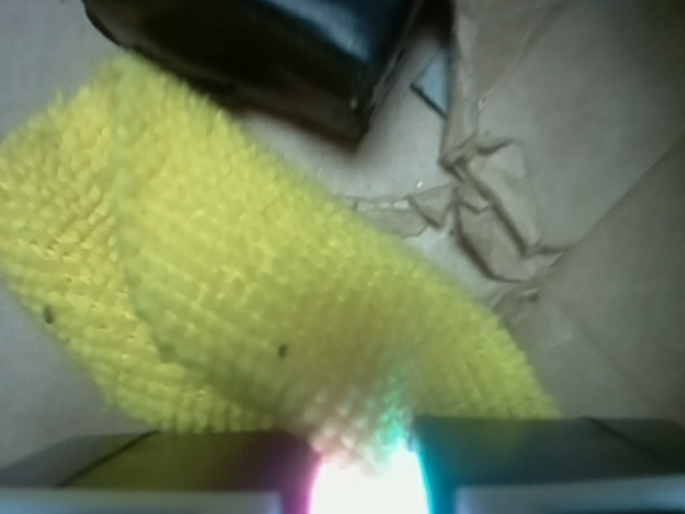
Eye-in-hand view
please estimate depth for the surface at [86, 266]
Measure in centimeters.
6.8 centimeters
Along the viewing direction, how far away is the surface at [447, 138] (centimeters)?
7.6 centimeters
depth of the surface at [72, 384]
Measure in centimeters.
7.0 centimeters
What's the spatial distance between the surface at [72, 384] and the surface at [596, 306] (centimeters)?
8.3 centimeters
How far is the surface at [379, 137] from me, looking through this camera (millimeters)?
76 millimeters
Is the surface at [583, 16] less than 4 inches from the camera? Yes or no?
yes
